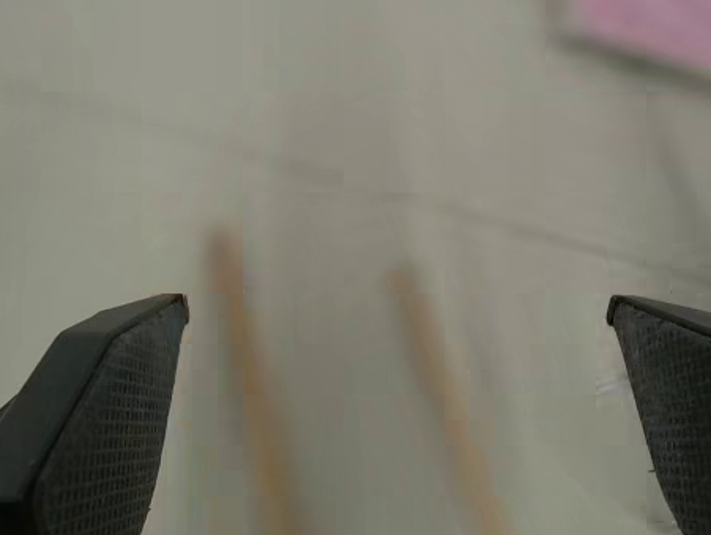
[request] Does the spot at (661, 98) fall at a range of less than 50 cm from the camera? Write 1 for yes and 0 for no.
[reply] 1
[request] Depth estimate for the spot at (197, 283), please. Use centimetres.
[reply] Its depth is about 21.1 cm.
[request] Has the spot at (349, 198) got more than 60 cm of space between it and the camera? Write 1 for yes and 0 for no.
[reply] 0
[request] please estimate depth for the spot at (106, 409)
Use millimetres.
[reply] Its depth is about 69 mm.
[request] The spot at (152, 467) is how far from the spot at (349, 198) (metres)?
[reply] Approximately 0.177 m.
